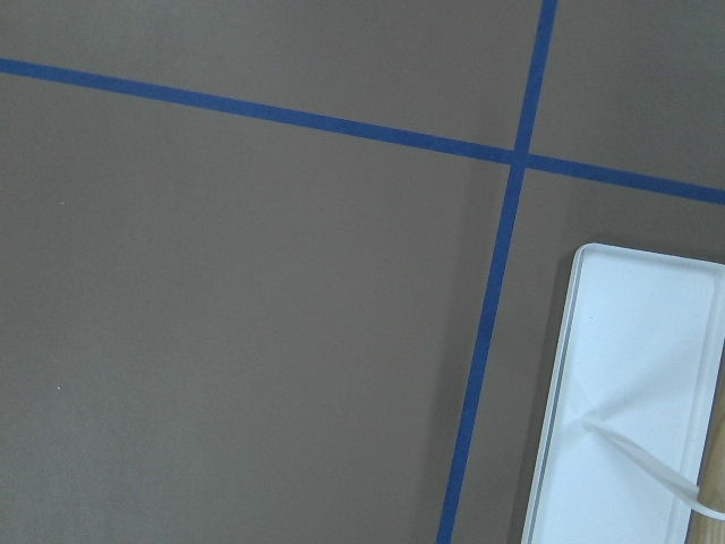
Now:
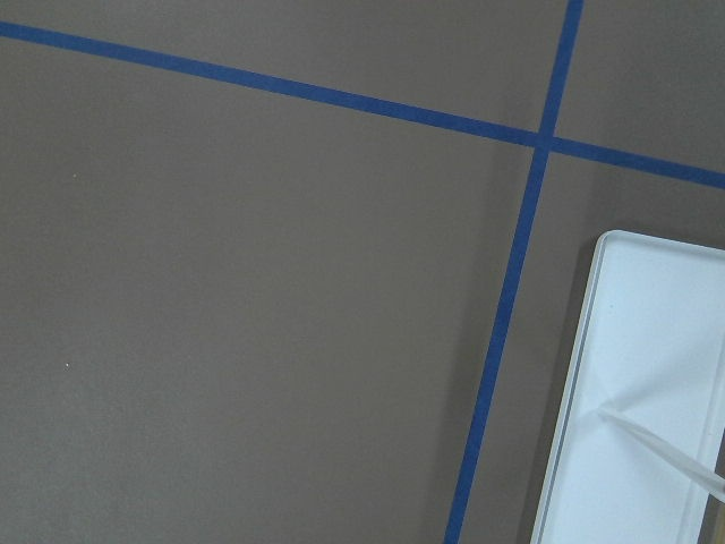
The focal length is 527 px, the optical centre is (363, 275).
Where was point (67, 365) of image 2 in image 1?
[59, 388]
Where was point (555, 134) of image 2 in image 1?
[530, 151]
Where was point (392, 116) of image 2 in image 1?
[371, 137]
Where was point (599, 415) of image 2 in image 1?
[583, 425]
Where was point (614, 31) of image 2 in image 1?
[585, 49]
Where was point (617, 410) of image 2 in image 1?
[601, 420]
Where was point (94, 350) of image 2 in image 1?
[85, 373]
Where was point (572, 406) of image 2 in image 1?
[556, 416]
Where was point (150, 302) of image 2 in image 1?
[138, 324]
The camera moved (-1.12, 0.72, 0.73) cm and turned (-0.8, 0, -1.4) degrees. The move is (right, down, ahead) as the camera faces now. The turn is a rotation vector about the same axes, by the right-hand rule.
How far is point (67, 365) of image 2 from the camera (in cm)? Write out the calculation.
Same point in image 1: (59, 388)
Lens distortion: small
With the camera's turn undone = (59, 388) rotated by (0.8, 0, 1.4) degrees = (57, 373)
Parallax in x = 57 - 67 = -10 px
Pixels from centre = 57 - 363 = -306 px
Depth = (focal length * move right - pixels from centre * move ahead) / parallax = (527 * (-1.12) - (-306) * 0.73) / (-10) = (-590.24 - (-223.38)) / (-10) = -366.86 / (-10) = 36.7 cm
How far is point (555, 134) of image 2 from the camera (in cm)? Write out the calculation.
Same point in image 1: (530, 151)
Lens distortion: small
With the camera's turn undone = (530, 151) rotated by (0.8, 0, 1.4) degrees = (534, 147)
Parallax in x = 534 - 555 = -21 px
Pixels from centre = 534 - 363 = 171 px
Depth = (focal length * move right - pixels from centre * move ahead) / parallax = (527 * (-1.12) - 171 * 0.73) / (-21) = (-590.24 - 124.83) / (-21) = -715.07 / (-21) = 34.1 cm
